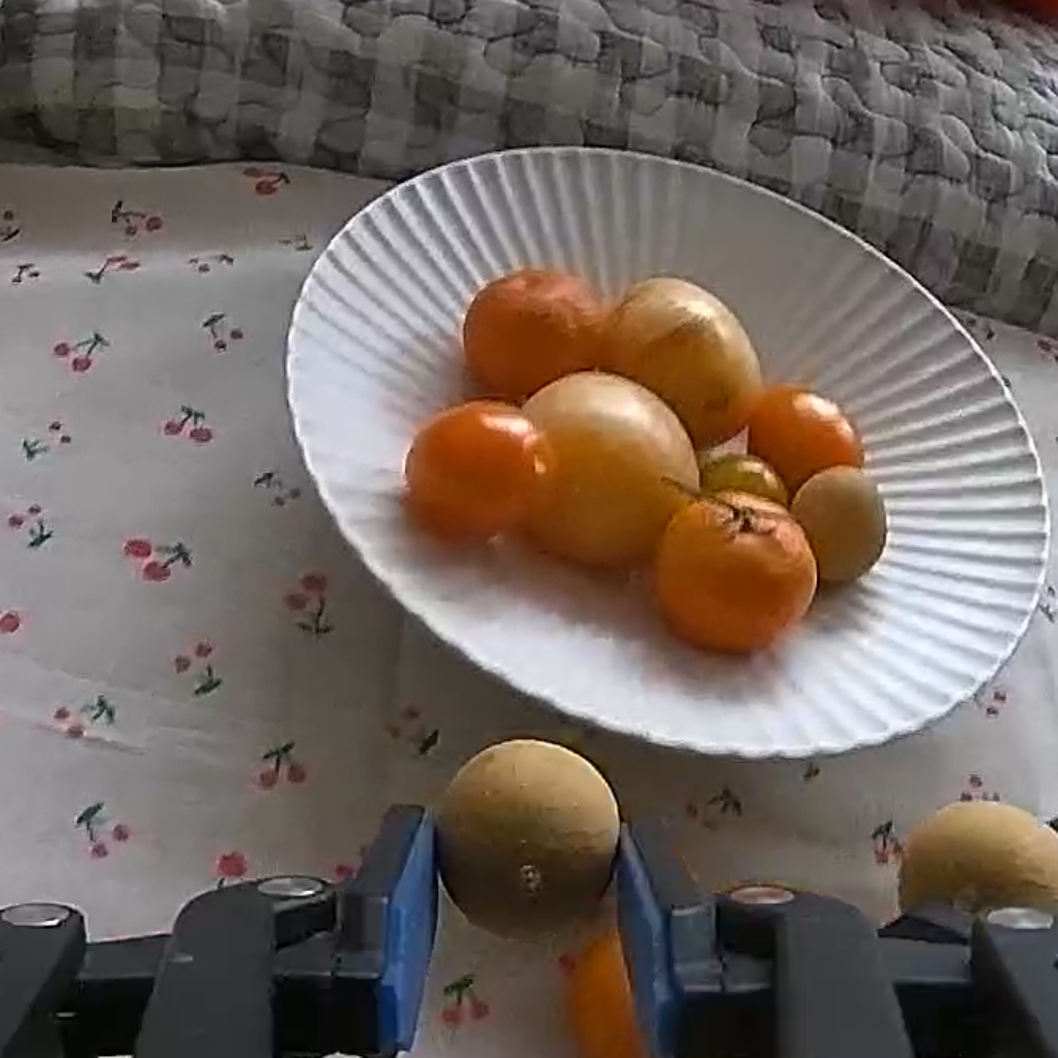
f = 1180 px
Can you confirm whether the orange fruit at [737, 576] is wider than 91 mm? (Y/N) N
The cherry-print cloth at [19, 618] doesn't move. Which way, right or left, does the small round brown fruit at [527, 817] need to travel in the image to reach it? left
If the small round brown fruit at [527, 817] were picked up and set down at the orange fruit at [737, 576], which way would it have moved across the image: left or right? right
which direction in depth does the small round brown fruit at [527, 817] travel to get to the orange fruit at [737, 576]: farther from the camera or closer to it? farther
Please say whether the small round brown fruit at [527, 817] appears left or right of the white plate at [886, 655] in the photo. left
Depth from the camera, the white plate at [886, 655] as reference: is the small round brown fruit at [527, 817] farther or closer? closer
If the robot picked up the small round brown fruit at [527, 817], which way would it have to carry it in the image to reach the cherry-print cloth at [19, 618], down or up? up
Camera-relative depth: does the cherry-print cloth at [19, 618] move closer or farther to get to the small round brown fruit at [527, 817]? closer
